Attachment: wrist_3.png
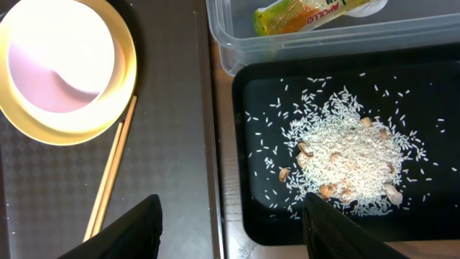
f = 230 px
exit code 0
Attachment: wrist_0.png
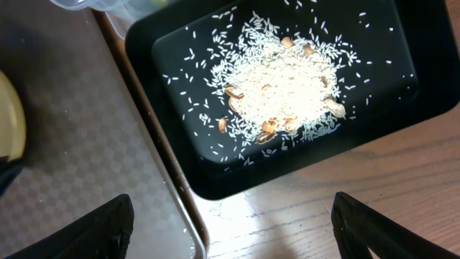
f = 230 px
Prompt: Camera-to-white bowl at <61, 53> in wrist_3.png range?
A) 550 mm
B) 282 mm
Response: B)

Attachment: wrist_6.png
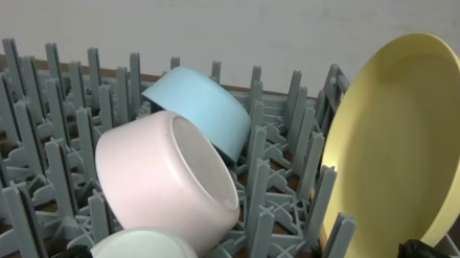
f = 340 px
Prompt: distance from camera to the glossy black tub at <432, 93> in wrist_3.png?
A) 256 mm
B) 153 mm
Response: A)

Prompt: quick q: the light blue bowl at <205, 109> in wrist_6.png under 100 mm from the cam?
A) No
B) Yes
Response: A)

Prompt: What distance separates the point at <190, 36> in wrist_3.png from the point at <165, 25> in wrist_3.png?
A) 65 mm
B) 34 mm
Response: B)

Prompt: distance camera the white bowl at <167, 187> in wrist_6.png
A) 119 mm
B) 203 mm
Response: B)

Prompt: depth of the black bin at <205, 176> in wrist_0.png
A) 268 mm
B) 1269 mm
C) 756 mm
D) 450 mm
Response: A)

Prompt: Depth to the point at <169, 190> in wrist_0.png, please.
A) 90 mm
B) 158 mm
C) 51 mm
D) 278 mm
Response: D)

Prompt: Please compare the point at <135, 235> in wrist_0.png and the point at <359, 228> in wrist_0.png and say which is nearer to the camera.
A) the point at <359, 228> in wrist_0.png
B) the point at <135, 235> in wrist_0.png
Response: A)

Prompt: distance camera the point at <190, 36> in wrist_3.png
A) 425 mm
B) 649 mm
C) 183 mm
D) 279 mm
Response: D)

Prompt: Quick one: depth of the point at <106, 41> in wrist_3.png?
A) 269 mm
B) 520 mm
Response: A)

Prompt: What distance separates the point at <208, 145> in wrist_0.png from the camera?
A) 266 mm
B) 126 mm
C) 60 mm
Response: A)

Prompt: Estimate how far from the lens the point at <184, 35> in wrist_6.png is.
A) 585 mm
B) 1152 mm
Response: A)

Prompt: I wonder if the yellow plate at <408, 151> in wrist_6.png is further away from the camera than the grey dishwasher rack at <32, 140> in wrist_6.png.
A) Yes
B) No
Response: B)

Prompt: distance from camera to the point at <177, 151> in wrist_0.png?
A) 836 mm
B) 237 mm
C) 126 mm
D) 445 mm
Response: B)

